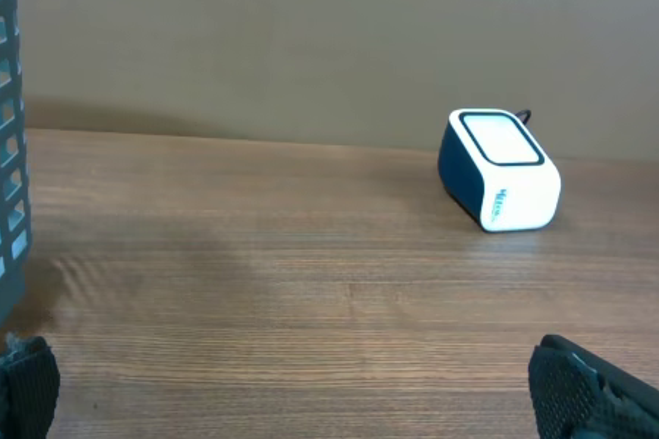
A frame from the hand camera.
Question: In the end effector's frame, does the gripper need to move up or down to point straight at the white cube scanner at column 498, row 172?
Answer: To aim directly at the white cube scanner at column 498, row 172, the end effector must shift, in its own frame, down.

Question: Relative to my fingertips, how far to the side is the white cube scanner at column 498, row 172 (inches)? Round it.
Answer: For the white cube scanner at column 498, row 172: 8 inches right.

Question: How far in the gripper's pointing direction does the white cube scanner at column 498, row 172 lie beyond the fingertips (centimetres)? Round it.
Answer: Close to 35 centimetres.

